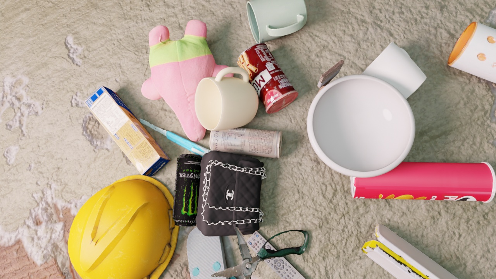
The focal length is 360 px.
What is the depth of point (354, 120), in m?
0.584
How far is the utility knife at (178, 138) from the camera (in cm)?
73.6
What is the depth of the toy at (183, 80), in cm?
71.4
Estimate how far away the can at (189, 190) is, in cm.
69.5
